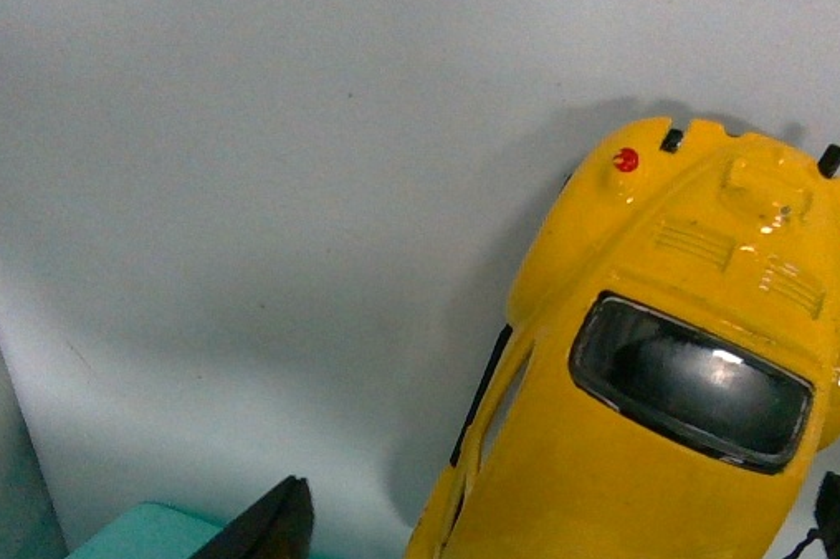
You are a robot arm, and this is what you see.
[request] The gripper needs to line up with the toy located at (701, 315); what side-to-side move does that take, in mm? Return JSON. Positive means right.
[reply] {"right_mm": 15}
